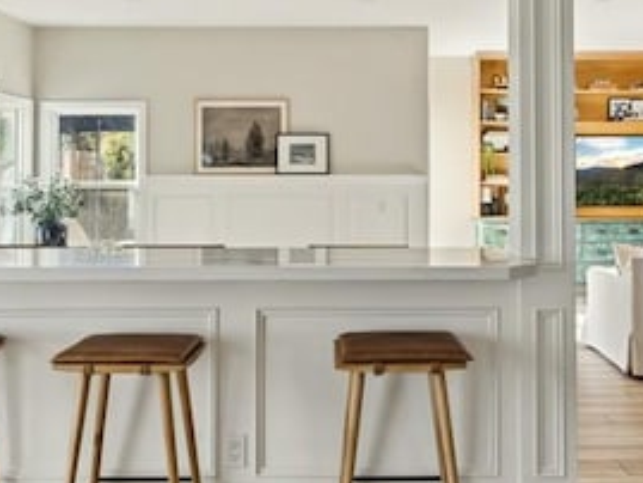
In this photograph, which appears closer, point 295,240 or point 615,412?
point 615,412

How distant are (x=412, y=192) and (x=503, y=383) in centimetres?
503

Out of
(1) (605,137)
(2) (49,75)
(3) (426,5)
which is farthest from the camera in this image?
(1) (605,137)

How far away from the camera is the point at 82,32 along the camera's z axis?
8410mm

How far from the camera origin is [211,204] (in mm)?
8423

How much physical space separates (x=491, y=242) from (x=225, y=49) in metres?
3.51

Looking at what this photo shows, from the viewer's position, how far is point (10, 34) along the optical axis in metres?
7.82

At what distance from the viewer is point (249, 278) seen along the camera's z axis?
318 centimetres

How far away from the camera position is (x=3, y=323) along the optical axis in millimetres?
3370

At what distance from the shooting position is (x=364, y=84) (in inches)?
329

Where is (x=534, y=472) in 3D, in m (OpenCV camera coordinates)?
(0.75, 0.80, 3.34)

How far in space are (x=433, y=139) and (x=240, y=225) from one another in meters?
2.94

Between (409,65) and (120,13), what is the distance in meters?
2.60

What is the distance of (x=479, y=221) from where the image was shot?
10.00m

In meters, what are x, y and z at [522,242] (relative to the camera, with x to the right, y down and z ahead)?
(0.72, 0.00, 3.30)

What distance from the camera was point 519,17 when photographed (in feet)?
10.5

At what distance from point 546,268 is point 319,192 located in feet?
16.9

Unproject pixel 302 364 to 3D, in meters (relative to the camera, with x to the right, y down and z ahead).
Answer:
(-0.07, 0.43, 3.35)

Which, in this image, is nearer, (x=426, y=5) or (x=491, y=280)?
(x=491, y=280)

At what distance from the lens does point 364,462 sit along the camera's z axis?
11.1 ft

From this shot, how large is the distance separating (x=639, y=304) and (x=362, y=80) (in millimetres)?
3606

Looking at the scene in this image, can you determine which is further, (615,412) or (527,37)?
(615,412)

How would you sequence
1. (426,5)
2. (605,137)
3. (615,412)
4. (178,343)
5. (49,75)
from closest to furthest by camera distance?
(178,343) → (615,412) → (426,5) → (49,75) → (605,137)
